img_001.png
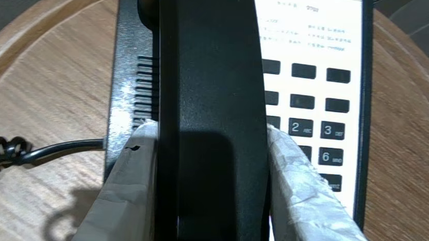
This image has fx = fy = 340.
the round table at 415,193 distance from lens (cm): 26.3
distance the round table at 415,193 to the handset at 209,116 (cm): 23.1
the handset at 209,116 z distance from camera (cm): 9.8
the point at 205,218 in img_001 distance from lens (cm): 9.0
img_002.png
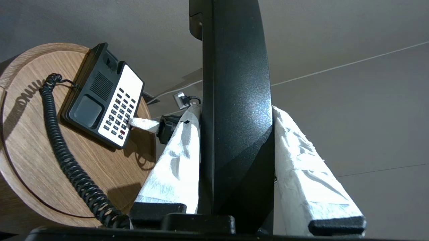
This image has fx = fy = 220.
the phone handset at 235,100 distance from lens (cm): 10.1
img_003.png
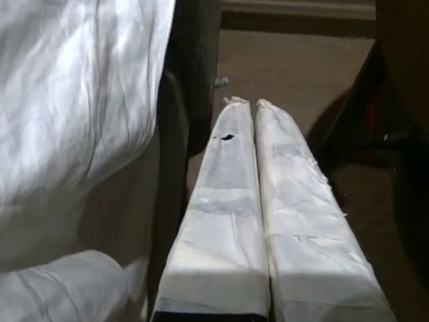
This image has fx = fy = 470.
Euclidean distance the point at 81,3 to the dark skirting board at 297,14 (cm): 68.6
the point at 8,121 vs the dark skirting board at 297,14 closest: point at 8,121
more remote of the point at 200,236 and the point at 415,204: point at 415,204
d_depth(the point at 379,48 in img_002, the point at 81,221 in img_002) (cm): 50.0
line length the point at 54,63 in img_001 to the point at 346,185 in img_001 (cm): 19.8
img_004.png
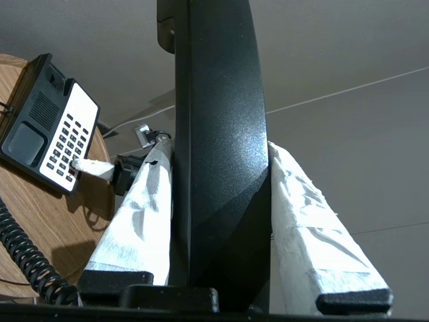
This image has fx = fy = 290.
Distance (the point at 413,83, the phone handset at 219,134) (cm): 110.6
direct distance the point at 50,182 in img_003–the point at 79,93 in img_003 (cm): 3.8
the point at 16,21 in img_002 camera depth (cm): 52.0
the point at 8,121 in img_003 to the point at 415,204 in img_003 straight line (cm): 72.6
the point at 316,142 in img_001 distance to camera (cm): 19.6
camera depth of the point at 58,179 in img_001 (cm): 20.1
